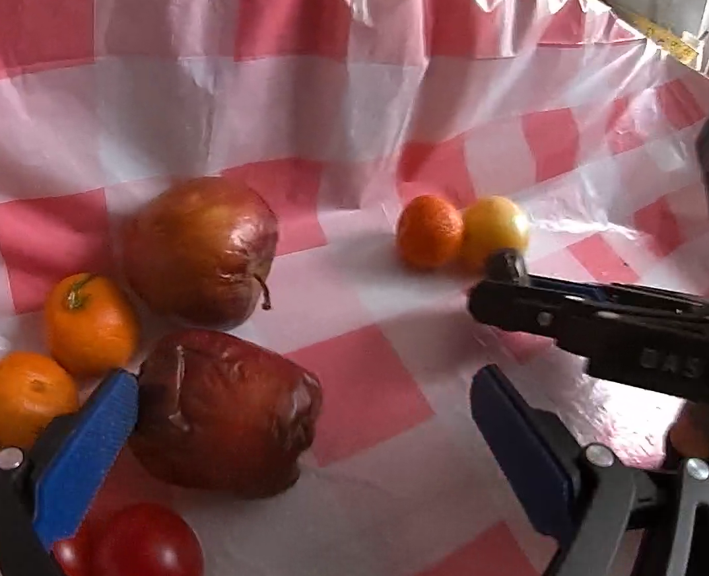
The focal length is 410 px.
Which would the camera see as farther away: the spot at [244, 362] or the spot at [391, 388]?
The spot at [391, 388]
From where the camera sits, does the spot at [15, 197] lie nearer than the spot at [6, 436]?
No
The spot at [162, 451] closer than the spot at [491, 494]?
Yes
Depth to the spot at [459, 121], please.
Around 22.9 centimeters
Distance, the spot at [491, 494] to the spot at [244, 362]?
Around 11.4 centimeters
